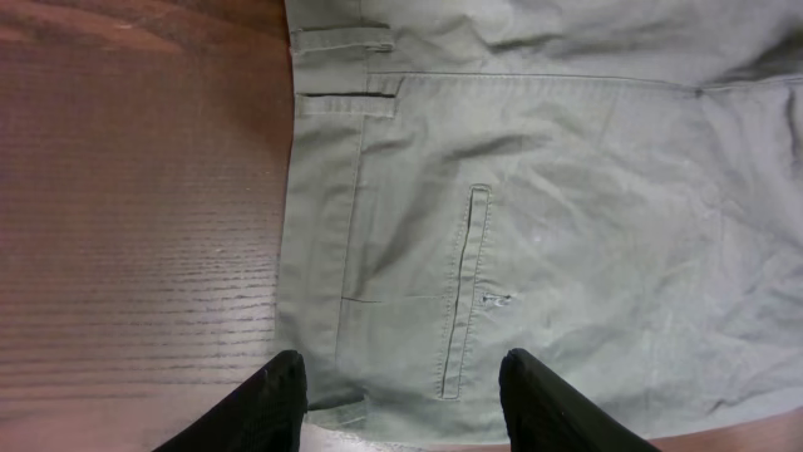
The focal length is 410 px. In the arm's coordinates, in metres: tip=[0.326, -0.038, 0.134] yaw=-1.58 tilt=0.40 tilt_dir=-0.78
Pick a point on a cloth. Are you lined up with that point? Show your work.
Cloth: pixel (545, 186)
Going straight down, the gripper lands at: (331, 243)
Error right in the picture ≈ 0.135 m
Error up in the picture ≈ 0.031 m
Picture right, in the arm's axes = (cos(yaw), sin(yaw)) = (cos(-1.58), sin(-1.58)) = (-0.009, -1.000)
Picture up, in the arm's axes = (-sin(yaw), cos(yaw)) = (1.000, -0.009)
Move = error right · picture right + error up · picture up = 0.135 · (-0.009, -1.000) + 0.031 · (1.000, -0.009) = (0.030, -0.135) m
Target = tip + move = (0.326, -0.038) + (0.030, -0.135) = (0.356, -0.173) m
Distance to move = √(0.030² + (-0.135)²) = 0.138 m
Lined up (within 0.02 m)? 0.138 ≥ 0.02, so no
